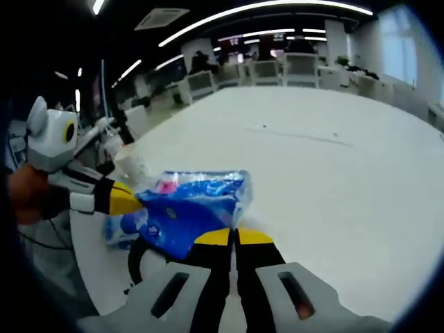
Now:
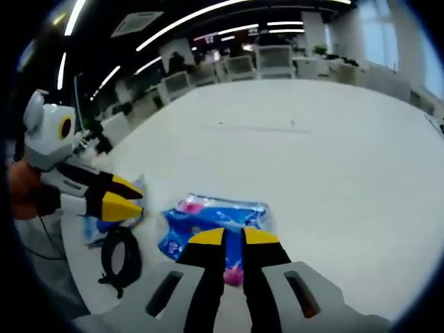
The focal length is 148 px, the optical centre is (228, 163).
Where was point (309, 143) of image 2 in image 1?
[352, 156]
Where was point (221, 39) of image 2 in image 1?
[244, 42]
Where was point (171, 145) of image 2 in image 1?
[213, 143]
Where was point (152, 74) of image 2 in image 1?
[171, 71]
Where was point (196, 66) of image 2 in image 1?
[220, 66]
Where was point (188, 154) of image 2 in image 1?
[237, 155]
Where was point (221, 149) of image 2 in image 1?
[274, 154]
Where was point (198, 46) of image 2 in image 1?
[222, 47]
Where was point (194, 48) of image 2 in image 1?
[218, 48]
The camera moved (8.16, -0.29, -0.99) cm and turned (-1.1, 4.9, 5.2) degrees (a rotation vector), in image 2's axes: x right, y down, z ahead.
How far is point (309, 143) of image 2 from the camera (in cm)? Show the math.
In image 1: (352, 156)
Lens distortion: too large to triangulate
Depth ≈ 26.1 cm
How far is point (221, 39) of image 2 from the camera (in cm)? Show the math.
In image 1: (244, 42)
Lens distortion: too large to triangulate
Depth ≈ 254.8 cm
